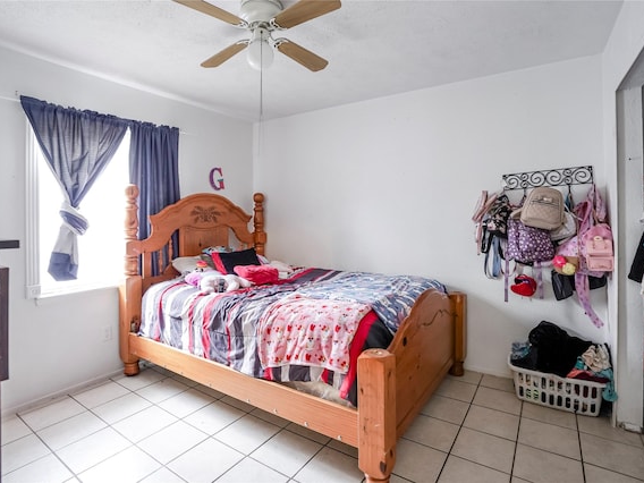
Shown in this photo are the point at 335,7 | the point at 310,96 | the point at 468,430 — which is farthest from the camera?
the point at 310,96

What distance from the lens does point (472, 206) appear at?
292 centimetres

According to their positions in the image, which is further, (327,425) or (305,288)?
(305,288)

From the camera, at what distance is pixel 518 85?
273 centimetres

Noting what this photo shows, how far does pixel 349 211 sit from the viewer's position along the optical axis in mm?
3600

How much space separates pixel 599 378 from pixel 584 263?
74 cm

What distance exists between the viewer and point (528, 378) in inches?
96.3

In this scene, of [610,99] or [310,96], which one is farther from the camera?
[310,96]

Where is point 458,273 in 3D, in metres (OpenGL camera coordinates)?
(1.19, -0.28, -3.00)

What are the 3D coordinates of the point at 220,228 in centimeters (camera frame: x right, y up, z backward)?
(-109, 14, -370)

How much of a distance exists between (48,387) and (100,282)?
83 cm

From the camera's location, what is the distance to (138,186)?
10.1 ft

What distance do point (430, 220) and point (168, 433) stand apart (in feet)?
8.43

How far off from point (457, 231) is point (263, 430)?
2162mm

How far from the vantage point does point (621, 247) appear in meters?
2.10

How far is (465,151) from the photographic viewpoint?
2.95m

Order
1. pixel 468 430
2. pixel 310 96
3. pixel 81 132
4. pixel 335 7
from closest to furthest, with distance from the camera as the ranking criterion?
pixel 335 7
pixel 468 430
pixel 81 132
pixel 310 96

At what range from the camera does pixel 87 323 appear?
2785mm

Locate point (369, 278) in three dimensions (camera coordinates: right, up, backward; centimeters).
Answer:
(42, -32, -303)

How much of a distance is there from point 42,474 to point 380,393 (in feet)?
5.98

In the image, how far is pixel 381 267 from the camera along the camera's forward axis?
11.1ft

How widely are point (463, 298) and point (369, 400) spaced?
62.8 inches

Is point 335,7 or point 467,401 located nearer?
point 335,7
